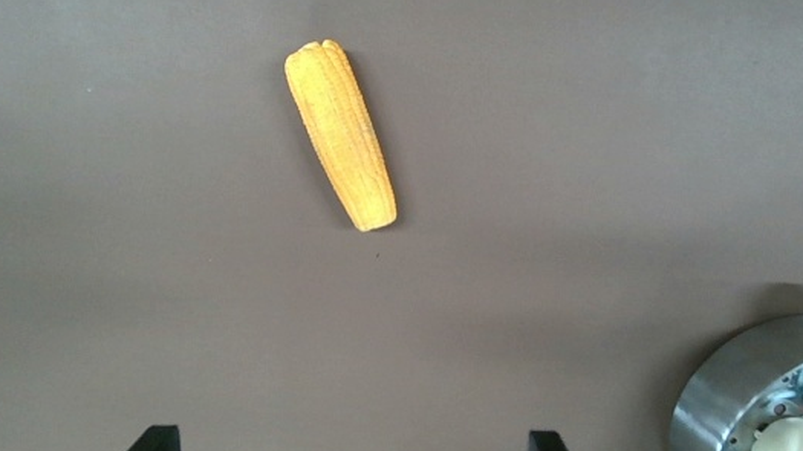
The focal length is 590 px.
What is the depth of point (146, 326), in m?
0.54
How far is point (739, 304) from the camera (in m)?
0.54
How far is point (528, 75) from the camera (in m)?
0.49
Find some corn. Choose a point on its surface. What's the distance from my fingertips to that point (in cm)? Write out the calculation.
Where the fingertips would meet: at (359, 444), depth ≈ 16.4 cm
Corn: at (321, 80), depth ≈ 45.0 cm
Forward = object depth − fingertip depth = 45.0 − 16.4 = 28.6 cm
Right of the fingertips ≈ -4.7 cm
Down from the fingertips ≈ -17.3 cm
Distance = √(forward² + right² + down²) = √(28.6² + (-4.7)² + (-17.3)²) = 33.8 cm
